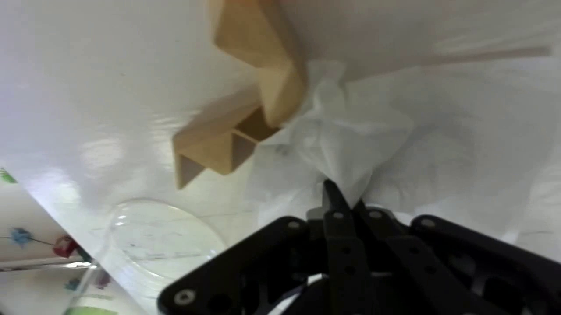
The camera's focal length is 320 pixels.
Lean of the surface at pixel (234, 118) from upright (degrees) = 2°
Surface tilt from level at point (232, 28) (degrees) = 5°
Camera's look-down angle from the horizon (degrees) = 51°
